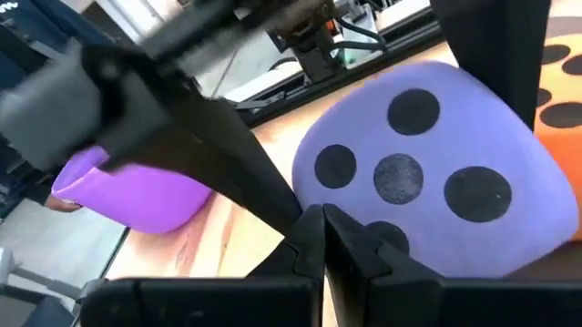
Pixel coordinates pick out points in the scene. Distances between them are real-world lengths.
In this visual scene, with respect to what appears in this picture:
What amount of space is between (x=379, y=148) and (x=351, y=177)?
1.5cm

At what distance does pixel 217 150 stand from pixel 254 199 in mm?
24

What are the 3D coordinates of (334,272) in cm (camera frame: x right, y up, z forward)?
(1.3, -3.2, 8.4)

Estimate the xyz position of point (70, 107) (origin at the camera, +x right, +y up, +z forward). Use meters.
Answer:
(-0.060, 0.015, 0.079)

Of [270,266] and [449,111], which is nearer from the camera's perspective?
[270,266]

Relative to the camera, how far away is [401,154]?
4.17 inches

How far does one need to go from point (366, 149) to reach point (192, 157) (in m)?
0.063

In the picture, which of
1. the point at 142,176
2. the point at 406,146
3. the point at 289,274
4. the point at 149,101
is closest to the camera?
the point at 289,274

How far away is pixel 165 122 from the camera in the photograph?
0.275ft

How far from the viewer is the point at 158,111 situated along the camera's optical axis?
0.084m

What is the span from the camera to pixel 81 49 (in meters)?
0.081

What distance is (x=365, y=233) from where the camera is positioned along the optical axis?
0.078m

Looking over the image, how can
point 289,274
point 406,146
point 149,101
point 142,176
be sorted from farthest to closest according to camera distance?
point 142,176 → point 406,146 → point 149,101 → point 289,274

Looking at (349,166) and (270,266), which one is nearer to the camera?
(270,266)

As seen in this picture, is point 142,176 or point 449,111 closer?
point 449,111

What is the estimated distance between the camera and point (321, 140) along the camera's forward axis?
12.2cm

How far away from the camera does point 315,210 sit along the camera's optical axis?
0.322ft

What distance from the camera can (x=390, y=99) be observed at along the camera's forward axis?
114 mm

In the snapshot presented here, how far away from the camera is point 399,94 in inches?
4.45

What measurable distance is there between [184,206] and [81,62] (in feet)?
0.726

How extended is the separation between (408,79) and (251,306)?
4.14 inches

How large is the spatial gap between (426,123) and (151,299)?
0.101m

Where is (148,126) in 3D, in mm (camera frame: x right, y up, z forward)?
(-41, 11, 84)
